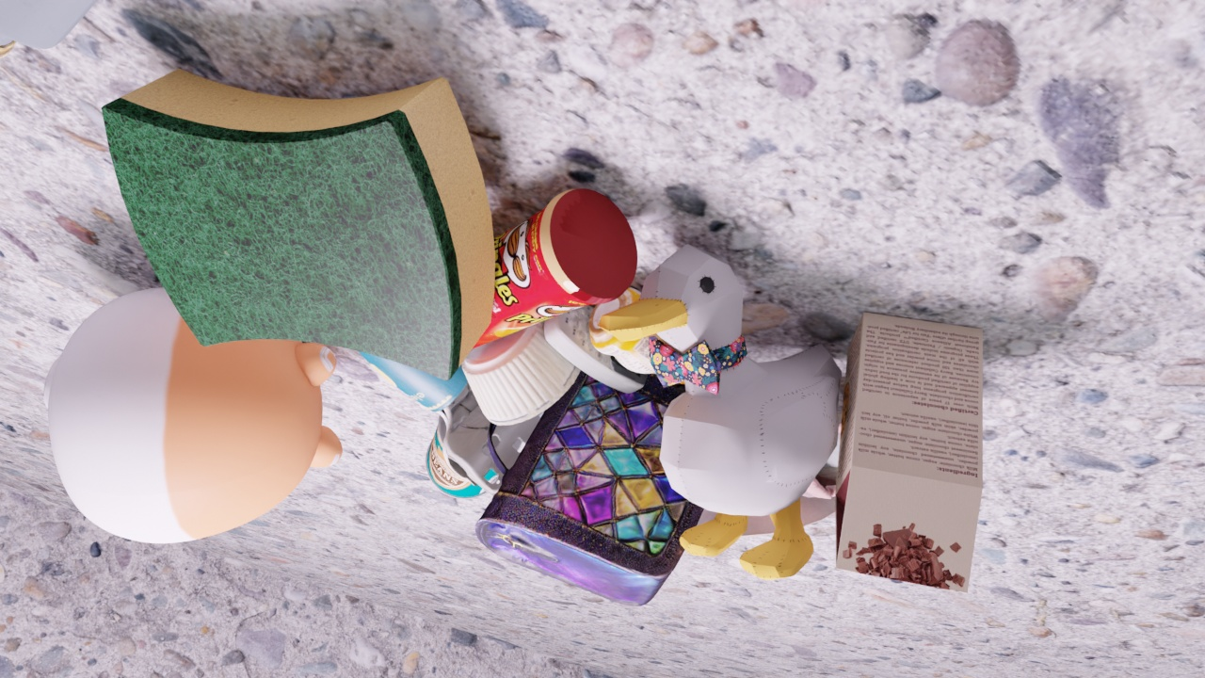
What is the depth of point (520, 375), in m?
0.78
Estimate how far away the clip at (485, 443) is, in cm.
95.6
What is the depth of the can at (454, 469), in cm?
104.5
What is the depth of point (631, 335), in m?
0.73
